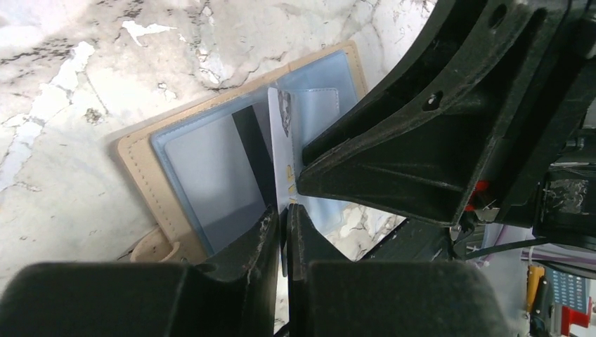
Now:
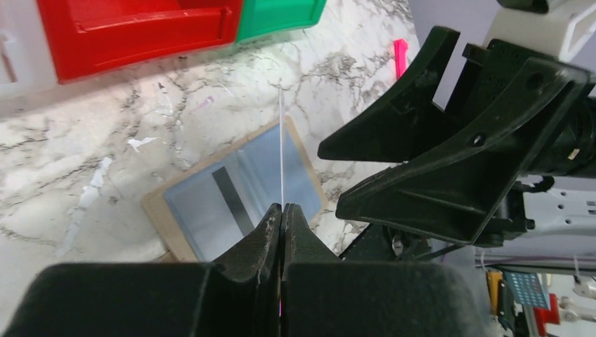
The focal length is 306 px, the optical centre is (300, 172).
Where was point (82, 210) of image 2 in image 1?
[37, 124]
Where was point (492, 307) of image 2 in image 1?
[527, 303]
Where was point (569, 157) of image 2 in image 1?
moved
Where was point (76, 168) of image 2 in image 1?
[29, 51]
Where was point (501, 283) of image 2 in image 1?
[543, 280]
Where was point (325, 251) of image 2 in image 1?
on the gripper
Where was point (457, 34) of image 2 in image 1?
moved
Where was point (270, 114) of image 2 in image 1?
[337, 31]
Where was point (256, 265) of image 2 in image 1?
on the gripper
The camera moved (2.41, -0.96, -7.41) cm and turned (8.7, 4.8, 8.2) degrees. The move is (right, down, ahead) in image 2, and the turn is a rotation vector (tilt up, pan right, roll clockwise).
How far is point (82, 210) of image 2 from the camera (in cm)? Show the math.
In image 1: (37, 124)
Lens distortion: small
Corrected for the turn = (37, 124) rotated by (-8.7, -4.8, -8.2) degrees = (-11, 211)
Parallax in x = -11 - 82 = -93 px
Pixels from centre = -11 - 300 = -311 px
Depth = (focal length · move right - pixels from centre · move ahead) / parallax = (306 · 2.41 - (-311) · (-7.41)) / (-93) = (737.46 - 2304.51) / (-93) = -1567.05 / (-93) = 16.8 cm
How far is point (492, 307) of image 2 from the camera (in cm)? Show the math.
In image 1: (527, 303)
Lens distortion: small
Corrected for the turn = (527, 303) rotated by (-8.7, -4.8, -8.2) degrees = (523, 318)
Parallax in x = 523 - 492 = 31 px
Pixels from centre = 523 - 300 = 223 px
Depth = (focal length · move right - pixels from centre · move ahead) / parallax = (306 · 2.41 - 223 · (-7.41)) / 31 = (737.46 - (-1652.43)) / 31 = 2389.89 / 31 = 77.1 cm
